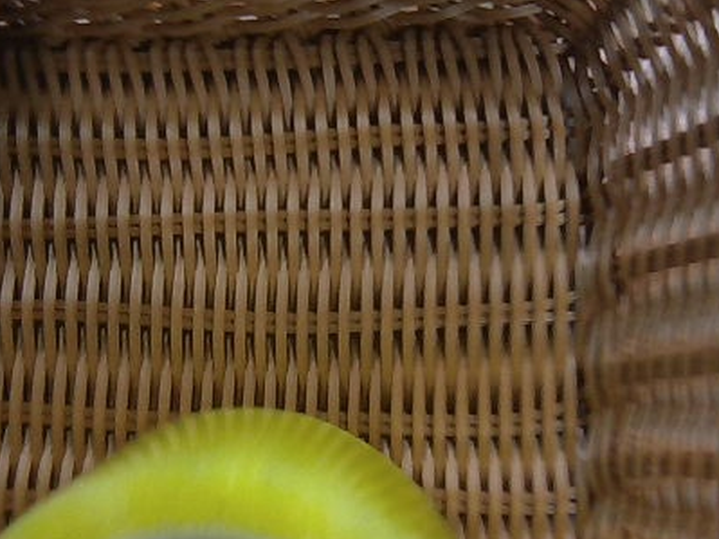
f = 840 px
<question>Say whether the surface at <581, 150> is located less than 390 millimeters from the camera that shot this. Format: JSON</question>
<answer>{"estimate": true}</answer>
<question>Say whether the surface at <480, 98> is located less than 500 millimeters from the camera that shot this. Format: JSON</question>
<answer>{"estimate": true}</answer>
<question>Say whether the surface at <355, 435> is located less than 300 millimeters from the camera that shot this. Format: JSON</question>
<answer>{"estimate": true}</answer>
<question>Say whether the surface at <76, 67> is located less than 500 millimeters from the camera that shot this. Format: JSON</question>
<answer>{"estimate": true}</answer>
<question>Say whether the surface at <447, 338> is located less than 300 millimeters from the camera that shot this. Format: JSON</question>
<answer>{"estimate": true}</answer>
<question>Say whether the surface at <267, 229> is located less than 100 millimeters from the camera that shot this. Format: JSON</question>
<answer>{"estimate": false}</answer>
